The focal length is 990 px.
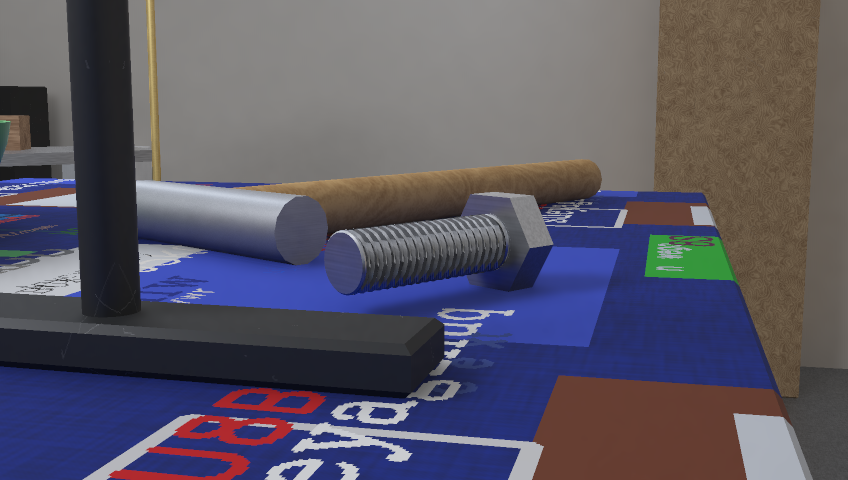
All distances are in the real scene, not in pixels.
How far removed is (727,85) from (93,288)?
85.90 inches

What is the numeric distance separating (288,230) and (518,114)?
7.619ft

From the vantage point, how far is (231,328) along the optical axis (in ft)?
0.730

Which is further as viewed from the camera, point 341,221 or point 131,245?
point 341,221

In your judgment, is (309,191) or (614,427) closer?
(614,427)

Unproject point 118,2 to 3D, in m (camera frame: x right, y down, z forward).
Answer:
(-0.070, -0.055, 0.227)

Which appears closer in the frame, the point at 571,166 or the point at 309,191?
the point at 309,191

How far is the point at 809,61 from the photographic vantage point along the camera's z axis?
219.5 cm

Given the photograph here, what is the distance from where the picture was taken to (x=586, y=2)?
2.572 meters

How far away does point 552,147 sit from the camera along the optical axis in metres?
2.643

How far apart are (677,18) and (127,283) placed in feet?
7.142

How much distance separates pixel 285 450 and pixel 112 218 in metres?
0.083

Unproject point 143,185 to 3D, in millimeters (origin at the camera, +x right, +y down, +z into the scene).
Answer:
(-125, -24, 438)

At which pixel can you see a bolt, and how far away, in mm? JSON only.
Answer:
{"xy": [445, 248], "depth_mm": 304}

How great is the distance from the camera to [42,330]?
9.02 inches

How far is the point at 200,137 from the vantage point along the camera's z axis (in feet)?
9.382

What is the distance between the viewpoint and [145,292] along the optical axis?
325 mm

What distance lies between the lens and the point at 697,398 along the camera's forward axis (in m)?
0.211
